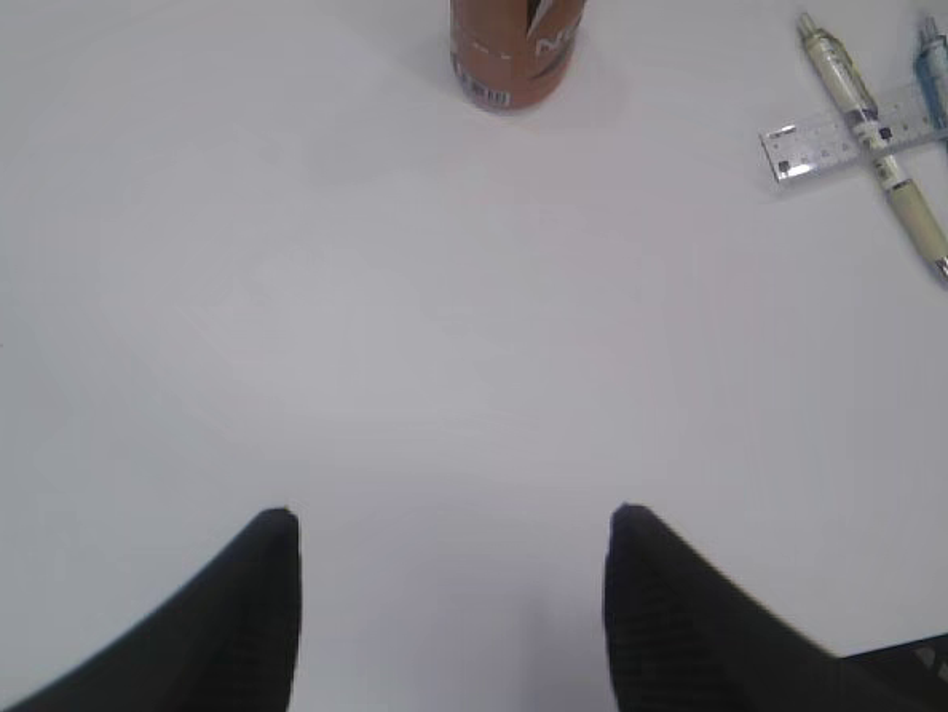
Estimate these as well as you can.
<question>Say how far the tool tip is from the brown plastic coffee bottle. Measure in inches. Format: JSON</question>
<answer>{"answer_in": 10.1}</answer>
